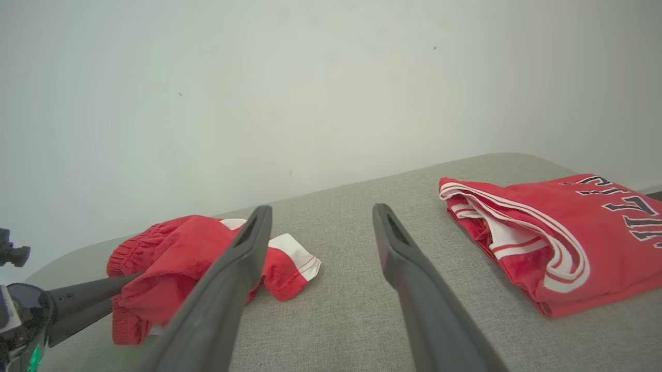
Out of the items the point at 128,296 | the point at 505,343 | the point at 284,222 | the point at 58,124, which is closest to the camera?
the point at 505,343

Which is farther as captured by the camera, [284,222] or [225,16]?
[225,16]

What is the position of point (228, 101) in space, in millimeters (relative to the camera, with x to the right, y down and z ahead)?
(-232, -235, 571)

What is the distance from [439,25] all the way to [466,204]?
430mm

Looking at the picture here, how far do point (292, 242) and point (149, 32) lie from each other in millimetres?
581

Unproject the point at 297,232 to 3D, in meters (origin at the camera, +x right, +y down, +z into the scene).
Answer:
(-0.048, 0.039, 0.355)

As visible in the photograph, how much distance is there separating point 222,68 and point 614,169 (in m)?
0.993

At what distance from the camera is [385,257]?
0.090 m

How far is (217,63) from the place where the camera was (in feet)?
1.764

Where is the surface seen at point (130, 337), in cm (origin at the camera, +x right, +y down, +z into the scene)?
(-18.2, 12.1, 22.2)

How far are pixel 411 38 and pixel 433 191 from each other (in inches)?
13.92

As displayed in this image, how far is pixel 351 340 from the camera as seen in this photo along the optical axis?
206 mm

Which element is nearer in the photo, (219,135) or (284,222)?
(284,222)

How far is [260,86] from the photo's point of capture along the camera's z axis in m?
0.557

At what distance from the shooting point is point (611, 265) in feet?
0.608

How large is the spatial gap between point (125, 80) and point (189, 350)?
72.8cm

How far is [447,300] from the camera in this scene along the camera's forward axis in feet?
0.218

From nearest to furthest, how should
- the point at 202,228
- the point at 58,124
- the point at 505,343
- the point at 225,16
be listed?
the point at 505,343
the point at 202,228
the point at 225,16
the point at 58,124

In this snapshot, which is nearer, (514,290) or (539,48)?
(514,290)

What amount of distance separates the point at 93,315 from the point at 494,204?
379 millimetres

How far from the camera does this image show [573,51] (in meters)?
0.514

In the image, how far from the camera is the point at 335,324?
22.0 centimetres

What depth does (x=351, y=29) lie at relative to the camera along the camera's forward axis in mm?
510
